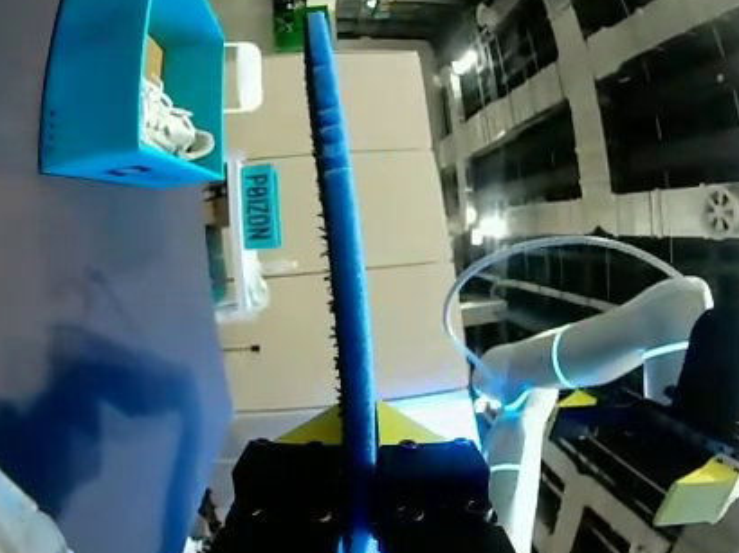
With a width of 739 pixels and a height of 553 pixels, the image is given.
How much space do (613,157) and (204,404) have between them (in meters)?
4.921

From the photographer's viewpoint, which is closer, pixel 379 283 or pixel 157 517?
pixel 157 517

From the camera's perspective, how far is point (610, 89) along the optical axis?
3670 mm

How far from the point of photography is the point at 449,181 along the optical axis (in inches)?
289.38

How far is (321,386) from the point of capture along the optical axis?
87.25 inches

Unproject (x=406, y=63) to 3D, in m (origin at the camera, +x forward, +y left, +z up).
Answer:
(2.474, -0.277, 1.552)

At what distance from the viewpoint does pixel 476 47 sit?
6.201 metres

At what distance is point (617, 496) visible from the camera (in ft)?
12.386

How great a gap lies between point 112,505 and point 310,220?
2.111m

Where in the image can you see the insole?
(341,233)

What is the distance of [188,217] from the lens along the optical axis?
82.3cm

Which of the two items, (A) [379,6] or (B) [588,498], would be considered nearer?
(B) [588,498]

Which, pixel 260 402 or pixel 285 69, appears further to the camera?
pixel 285 69

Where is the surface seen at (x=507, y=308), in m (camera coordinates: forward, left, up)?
(6.500, -2.462, -0.596)

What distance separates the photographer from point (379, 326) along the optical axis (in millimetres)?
2303

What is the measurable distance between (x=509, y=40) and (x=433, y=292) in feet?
17.850

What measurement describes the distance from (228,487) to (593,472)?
492.9 centimetres

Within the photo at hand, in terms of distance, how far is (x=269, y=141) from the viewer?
2.349 m
